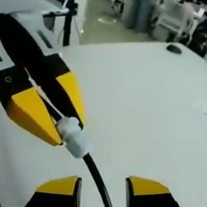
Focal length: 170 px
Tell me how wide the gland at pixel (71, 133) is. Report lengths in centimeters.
My estimate is 1.8 cm.
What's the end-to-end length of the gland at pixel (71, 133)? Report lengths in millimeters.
around 33 mm
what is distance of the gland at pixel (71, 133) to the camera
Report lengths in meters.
Roughly 0.118 m from the viewpoint.
